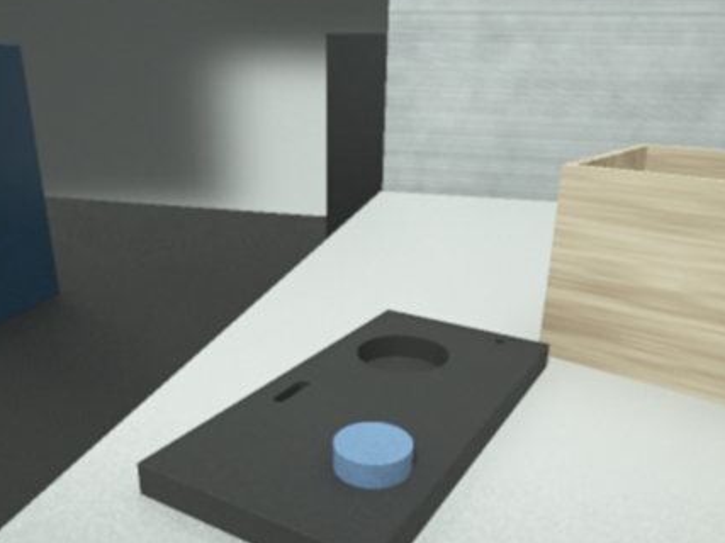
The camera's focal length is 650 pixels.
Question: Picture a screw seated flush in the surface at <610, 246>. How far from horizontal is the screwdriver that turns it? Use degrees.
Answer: 0

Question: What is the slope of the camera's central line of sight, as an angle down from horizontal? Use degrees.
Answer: 17

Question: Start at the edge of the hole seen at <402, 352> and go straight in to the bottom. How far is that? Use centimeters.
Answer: 1.1

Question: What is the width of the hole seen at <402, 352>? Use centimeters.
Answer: 4.0

